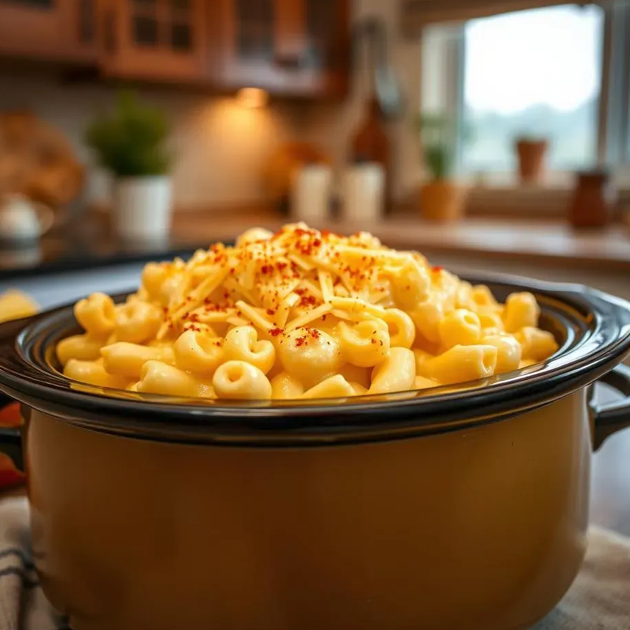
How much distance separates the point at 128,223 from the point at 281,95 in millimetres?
1195

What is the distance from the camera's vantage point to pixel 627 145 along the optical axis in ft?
8.41

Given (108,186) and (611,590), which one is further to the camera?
(108,186)

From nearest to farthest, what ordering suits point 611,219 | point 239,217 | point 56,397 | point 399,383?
1. point 56,397
2. point 399,383
3. point 611,219
4. point 239,217

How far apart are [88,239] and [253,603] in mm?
2047

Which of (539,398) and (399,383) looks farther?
(399,383)

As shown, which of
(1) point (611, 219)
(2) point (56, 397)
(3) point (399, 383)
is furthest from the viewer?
(1) point (611, 219)

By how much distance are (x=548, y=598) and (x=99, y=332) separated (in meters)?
0.36

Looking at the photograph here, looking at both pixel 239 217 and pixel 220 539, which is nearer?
pixel 220 539

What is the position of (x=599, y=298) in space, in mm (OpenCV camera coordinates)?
(217, -13, 576)

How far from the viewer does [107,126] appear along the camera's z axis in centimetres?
220

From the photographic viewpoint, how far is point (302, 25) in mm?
2806

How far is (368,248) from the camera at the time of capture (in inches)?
23.4

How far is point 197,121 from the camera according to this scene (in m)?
2.93

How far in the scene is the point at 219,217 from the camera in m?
2.95

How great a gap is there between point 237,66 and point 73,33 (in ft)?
2.06

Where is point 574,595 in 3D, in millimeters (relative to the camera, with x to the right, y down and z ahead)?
(176, 190, 517)

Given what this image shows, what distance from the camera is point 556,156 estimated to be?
2750mm

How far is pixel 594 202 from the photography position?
2.26 metres

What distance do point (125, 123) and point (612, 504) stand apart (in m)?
1.85

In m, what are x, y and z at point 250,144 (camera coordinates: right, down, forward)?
(-0.27, -0.72, 3.16)

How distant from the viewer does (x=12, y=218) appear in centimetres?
200

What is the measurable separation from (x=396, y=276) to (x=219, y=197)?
8.60 feet
